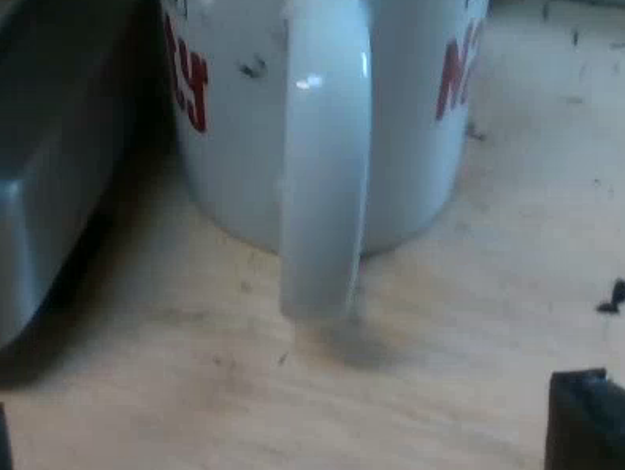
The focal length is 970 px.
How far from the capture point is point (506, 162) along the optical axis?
11.41 inches

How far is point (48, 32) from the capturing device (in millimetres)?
239

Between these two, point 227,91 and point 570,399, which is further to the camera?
point 227,91

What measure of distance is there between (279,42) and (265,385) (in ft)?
0.27

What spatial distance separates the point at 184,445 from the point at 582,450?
5.30 inches

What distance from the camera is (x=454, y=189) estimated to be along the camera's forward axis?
0.924 ft

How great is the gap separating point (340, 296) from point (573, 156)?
11.6 cm

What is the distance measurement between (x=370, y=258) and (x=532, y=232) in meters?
0.05

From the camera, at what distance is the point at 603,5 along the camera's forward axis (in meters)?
0.34

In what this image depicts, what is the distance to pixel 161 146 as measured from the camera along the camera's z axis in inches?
11.33

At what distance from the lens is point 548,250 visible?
267 mm

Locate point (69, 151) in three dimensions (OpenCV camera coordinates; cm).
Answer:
(-5.7, -2.0, 22.5)

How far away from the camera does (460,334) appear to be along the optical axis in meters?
0.25

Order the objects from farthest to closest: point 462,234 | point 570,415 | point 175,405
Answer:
point 462,234 → point 175,405 → point 570,415

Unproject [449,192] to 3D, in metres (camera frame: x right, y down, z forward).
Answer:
(0.039, -0.012, 0.279)

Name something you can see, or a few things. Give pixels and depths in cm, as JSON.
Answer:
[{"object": "mug", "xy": [319, 40], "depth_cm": 19.3}]

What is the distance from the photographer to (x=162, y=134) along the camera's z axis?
29.1 cm

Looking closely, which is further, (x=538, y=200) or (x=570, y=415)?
(x=538, y=200)
